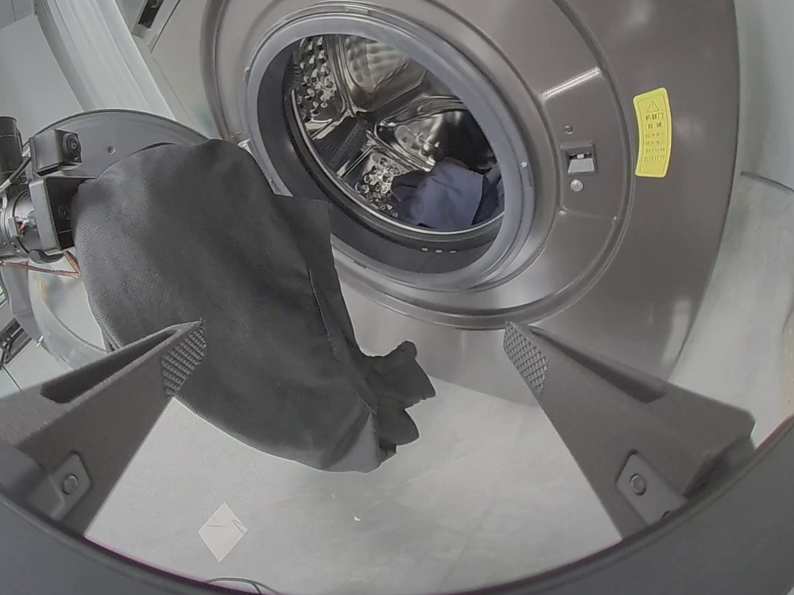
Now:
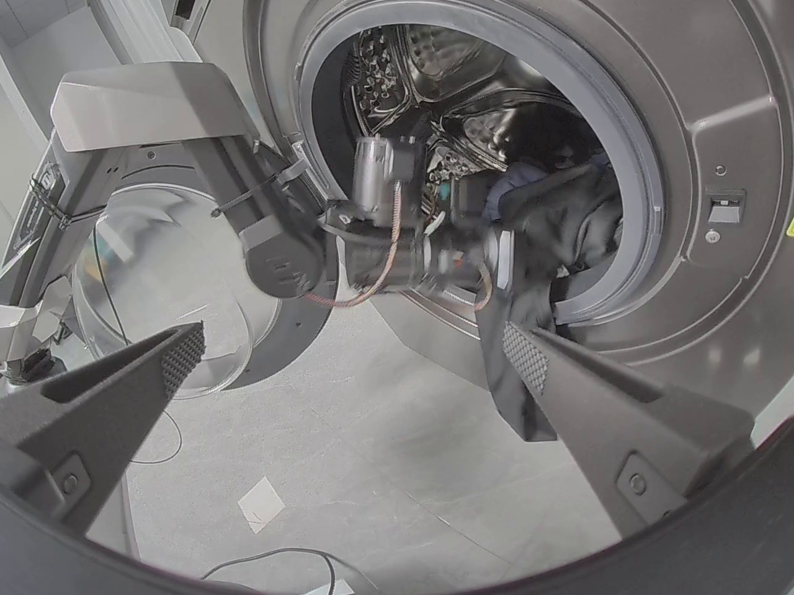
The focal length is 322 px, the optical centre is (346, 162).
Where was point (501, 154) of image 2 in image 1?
[430, 159]
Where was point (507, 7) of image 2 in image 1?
[401, 21]
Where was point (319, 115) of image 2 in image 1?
[263, 116]
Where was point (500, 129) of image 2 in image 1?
[429, 136]
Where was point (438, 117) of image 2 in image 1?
[372, 125]
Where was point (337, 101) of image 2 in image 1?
[279, 105]
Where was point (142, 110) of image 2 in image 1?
moved
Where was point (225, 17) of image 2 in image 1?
[185, 27]
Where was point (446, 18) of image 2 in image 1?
[358, 29]
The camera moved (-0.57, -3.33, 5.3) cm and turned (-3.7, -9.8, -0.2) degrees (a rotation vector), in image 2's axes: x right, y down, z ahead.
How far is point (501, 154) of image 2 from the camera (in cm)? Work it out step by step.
Same point in image 1: (430, 159)
Lens distortion: too large to triangulate
Estimated depth ~ 58.4 cm
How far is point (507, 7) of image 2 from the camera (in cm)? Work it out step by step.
Same point in image 1: (401, 21)
Lens distortion: too large to triangulate
Estimated depth ~ 13.1 cm
